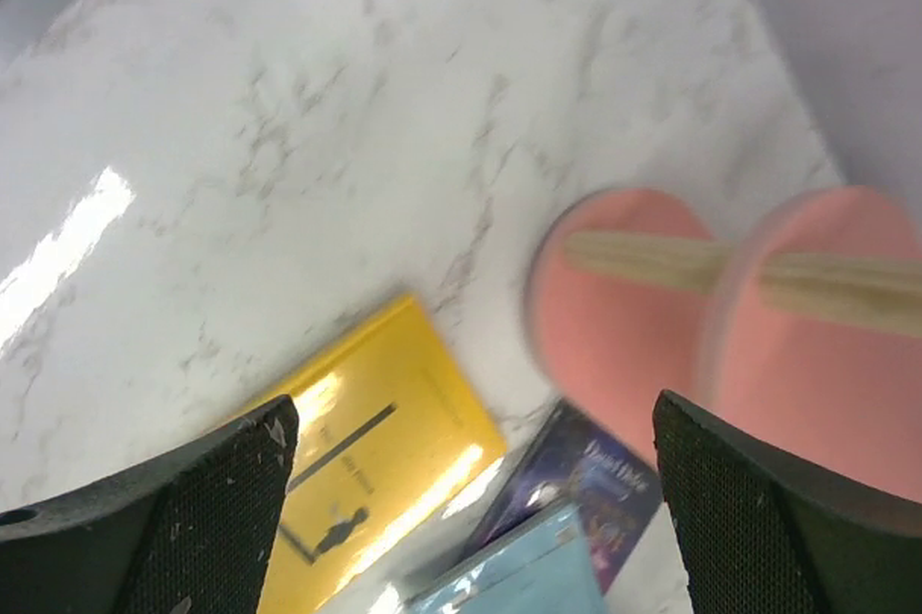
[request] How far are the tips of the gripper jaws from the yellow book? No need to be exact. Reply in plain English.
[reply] The yellow book is located 272 millimeters from the end effector's fingertips.
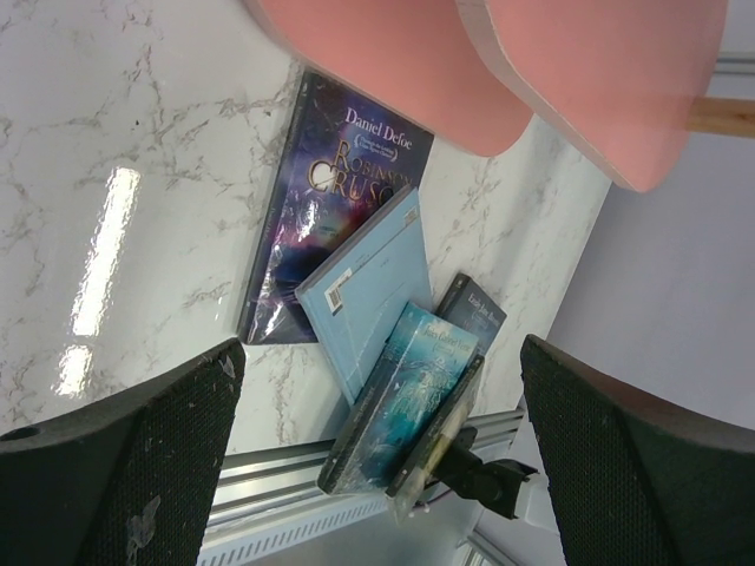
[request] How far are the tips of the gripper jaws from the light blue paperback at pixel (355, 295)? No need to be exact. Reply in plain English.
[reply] The light blue paperback at pixel (355, 295) is located 262 millimeters from the end effector's fingertips.
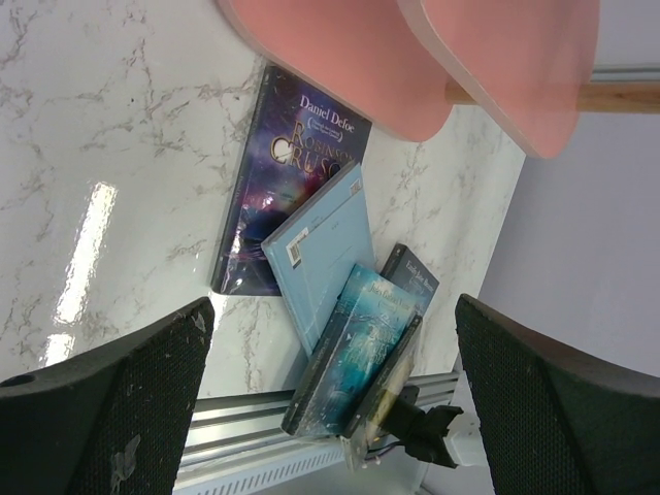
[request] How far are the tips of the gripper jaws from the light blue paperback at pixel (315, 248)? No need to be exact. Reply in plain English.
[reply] The light blue paperback at pixel (315, 248) is located 275 millimeters from the end effector's fingertips.
